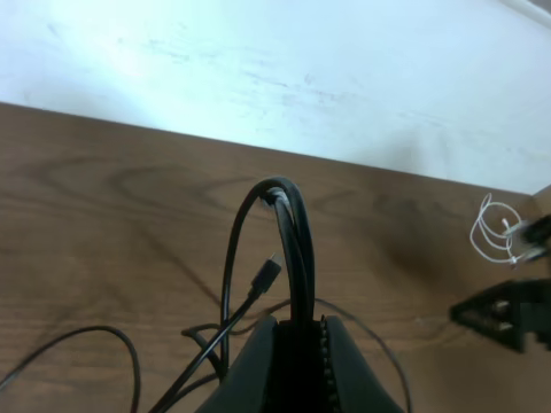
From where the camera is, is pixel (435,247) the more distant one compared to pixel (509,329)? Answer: Yes.
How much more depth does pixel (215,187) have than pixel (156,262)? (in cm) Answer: About 8.9 cm.
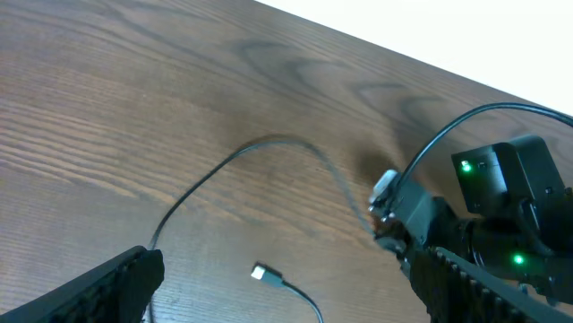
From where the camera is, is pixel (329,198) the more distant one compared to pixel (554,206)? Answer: Yes.
